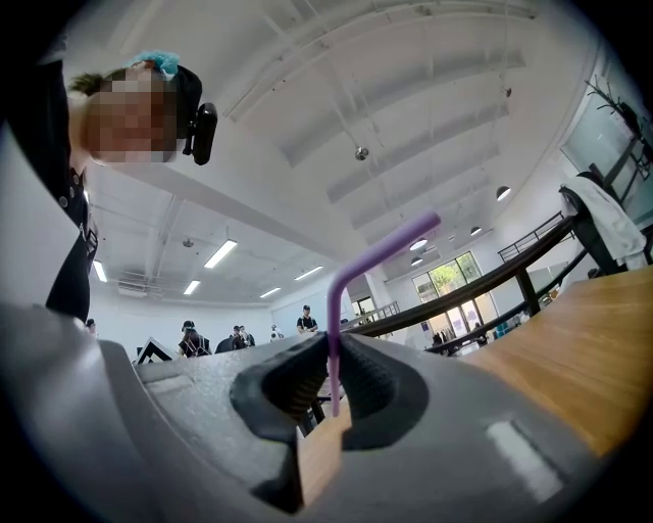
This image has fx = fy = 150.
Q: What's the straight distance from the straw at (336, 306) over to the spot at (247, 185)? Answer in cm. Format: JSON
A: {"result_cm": 165.8}
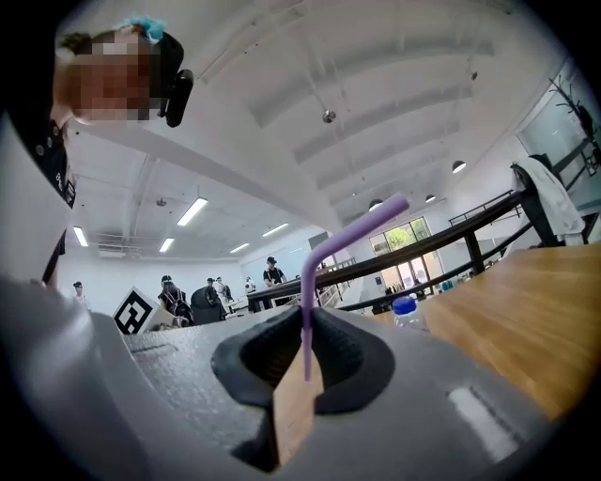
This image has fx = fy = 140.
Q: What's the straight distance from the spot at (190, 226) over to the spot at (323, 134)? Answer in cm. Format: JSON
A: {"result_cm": 489.7}
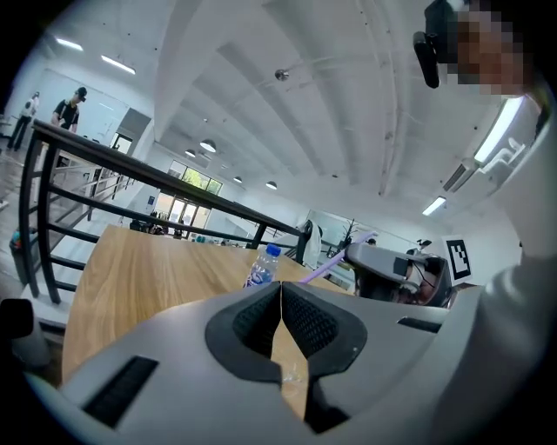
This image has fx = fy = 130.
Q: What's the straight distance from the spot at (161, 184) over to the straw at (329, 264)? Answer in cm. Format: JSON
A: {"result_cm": 74.3}
